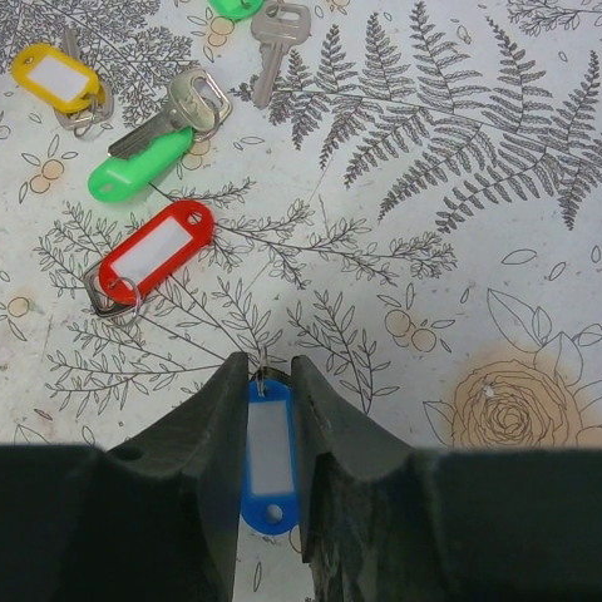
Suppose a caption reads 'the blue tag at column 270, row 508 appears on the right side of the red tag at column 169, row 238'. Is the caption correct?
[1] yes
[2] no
1
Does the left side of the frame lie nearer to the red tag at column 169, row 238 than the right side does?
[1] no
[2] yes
2
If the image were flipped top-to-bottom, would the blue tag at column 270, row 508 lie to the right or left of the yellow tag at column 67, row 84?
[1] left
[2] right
2
